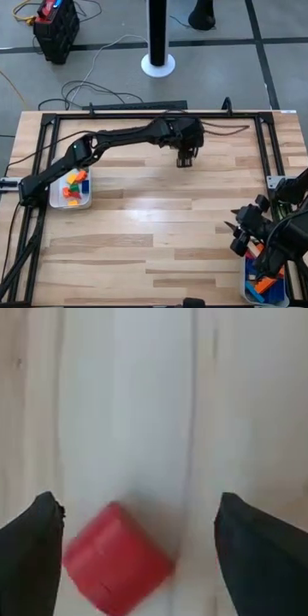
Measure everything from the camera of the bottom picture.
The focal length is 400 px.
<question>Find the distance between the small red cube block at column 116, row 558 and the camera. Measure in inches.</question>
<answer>5.3 inches.</answer>
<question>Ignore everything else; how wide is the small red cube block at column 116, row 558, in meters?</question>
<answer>0.032 meters.</answer>
